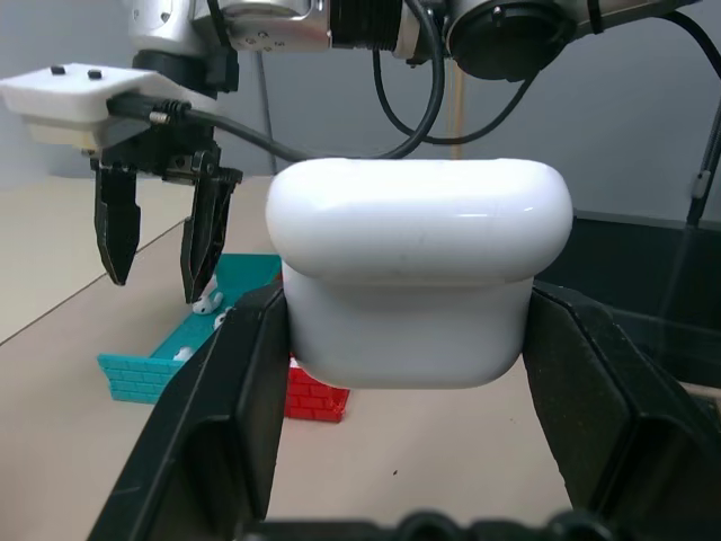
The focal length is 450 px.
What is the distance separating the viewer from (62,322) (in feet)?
1.240

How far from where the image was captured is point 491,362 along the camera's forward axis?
0.087m

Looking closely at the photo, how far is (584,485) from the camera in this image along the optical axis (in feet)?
0.224

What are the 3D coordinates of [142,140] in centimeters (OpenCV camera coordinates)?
(-11.5, -7.0, 23.2)

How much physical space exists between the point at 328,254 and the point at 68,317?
0.408m

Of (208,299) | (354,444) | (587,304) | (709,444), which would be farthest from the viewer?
(208,299)

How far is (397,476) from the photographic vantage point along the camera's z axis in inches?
8.41

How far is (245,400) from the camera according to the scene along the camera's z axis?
2.46 inches

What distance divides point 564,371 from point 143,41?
284 millimetres

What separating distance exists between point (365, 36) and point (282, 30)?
2.09 inches

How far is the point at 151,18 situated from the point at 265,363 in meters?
0.263

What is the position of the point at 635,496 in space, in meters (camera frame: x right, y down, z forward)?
(0.040, 0.032, 0.063)

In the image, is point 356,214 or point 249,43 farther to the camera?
point 249,43

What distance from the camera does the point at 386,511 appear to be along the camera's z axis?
0.646 ft

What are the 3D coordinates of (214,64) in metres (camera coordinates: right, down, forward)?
(-0.091, -0.129, 0.274)

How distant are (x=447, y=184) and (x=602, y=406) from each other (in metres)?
0.040

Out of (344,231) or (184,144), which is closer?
(344,231)

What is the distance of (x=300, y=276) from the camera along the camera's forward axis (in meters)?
0.084

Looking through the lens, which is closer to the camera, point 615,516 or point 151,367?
point 615,516

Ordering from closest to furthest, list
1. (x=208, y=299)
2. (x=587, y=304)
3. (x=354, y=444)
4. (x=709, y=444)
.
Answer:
1. (x=709, y=444)
2. (x=587, y=304)
3. (x=354, y=444)
4. (x=208, y=299)

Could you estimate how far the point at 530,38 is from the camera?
0.269 metres

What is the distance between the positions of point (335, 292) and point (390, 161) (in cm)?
2.6

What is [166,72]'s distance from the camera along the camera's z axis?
0.254 meters
